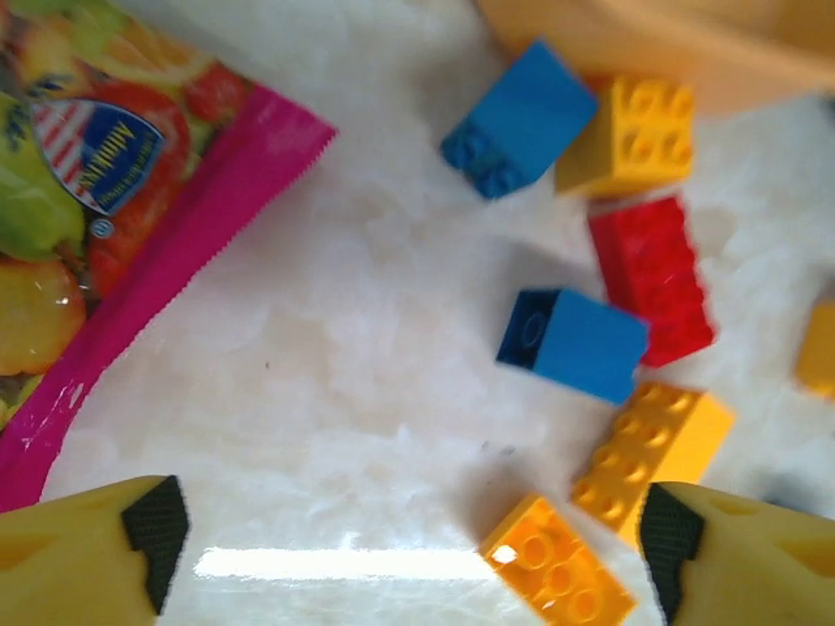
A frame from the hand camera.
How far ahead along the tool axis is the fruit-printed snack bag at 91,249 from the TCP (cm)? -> The fruit-printed snack bag at 91,249 is 6.6 centimetres ahead.
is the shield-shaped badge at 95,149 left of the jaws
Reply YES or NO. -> YES
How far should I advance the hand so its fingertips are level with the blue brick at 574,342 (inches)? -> Around 3.4 inches forward.
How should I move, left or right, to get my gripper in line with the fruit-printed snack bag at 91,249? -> It's left for the fruit-printed snack bag at 91,249.
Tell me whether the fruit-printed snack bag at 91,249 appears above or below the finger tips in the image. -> The fruit-printed snack bag at 91,249 appears above the finger tips in the image.
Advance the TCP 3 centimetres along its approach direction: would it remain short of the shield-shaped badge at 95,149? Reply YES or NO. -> YES
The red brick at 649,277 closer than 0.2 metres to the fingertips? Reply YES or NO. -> YES
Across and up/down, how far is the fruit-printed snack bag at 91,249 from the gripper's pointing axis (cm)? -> It's 9.0 centimetres left and 2.7 centimetres up in the gripper's frame.
